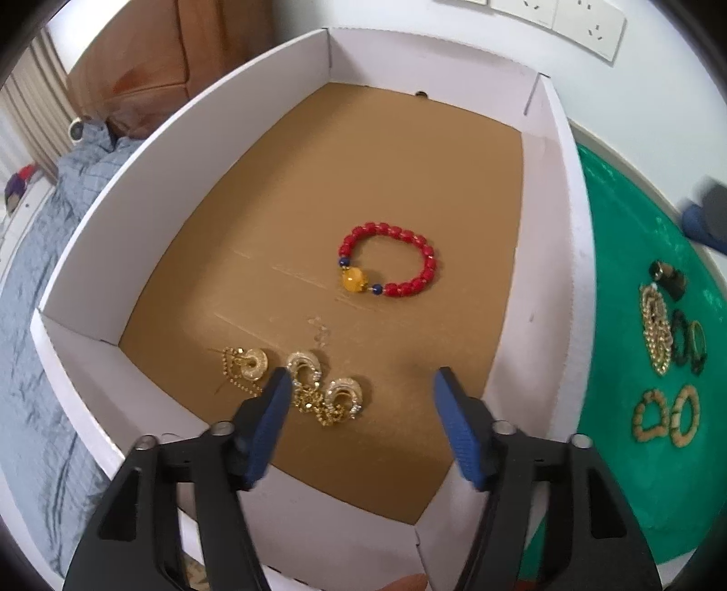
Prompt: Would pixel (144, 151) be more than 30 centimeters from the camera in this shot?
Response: Nope.

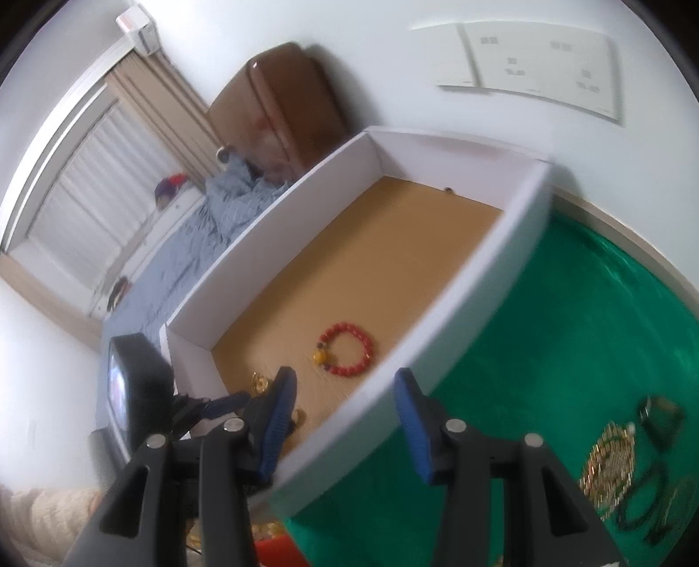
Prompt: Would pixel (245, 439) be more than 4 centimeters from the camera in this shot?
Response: Yep.

